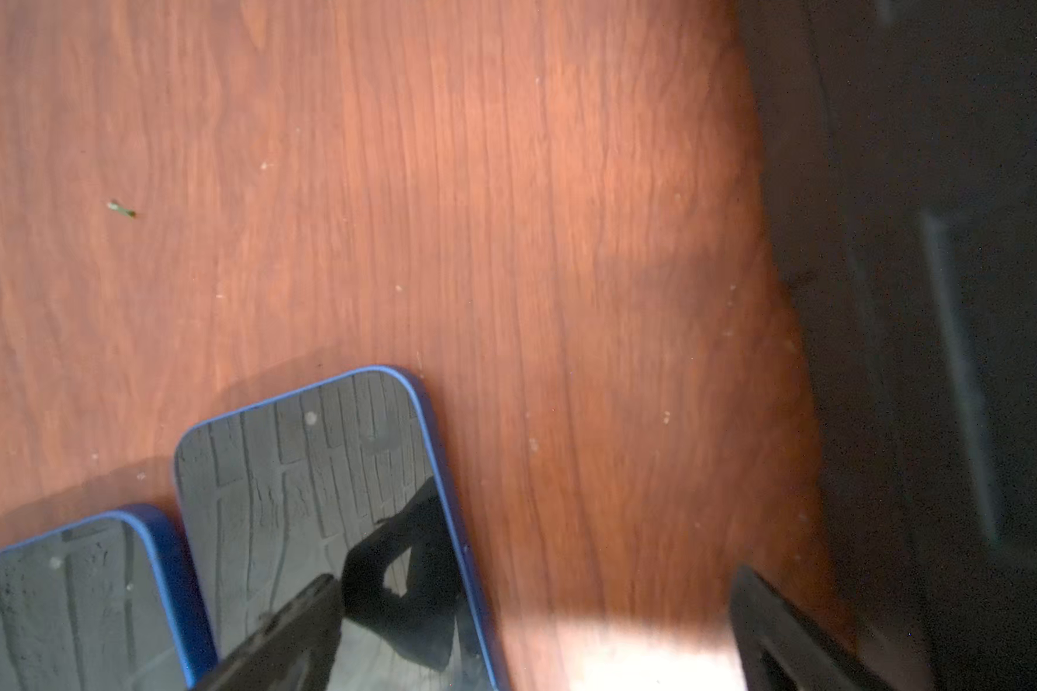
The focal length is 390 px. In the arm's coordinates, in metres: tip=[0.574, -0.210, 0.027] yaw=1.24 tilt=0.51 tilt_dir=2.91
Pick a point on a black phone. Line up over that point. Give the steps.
Black phone: pixel (312, 480)
Going straight down, the gripper lands at: (542, 559)
Error right in the picture ~ -0.065 m
Error up in the picture ~ 0.020 m
Picture right, in the arm's axes = (cos(yaw), sin(yaw)) = (cos(1.24), sin(1.24)) = (0.325, 0.946)
Picture up, in the arm's axes = (-sin(yaw), cos(yaw)) = (-0.946, 0.325)
Move = error right * picture right + error up * picture up = -0.065 * (0.325, 0.946) + 0.020 * (-0.946, 0.325) = (-0.040, -0.055) m
Target = tip + move = (0.574, -0.210) + (-0.040, -0.055) = (0.534, -0.265) m
Distance to move = sqrt((-0.040)**2 + (-0.055)**2) = 0.068 m
Lined up to begin with (within 0.02 m)? 0.068 >= 0.02, so no
